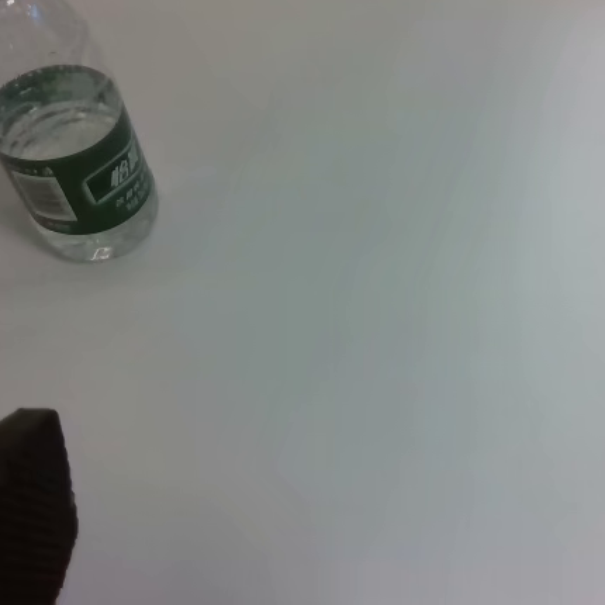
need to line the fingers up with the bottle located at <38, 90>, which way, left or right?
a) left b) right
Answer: a)
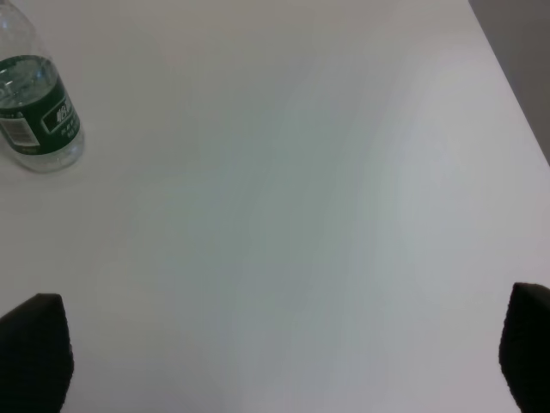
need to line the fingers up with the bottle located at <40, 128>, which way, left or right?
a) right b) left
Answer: b)
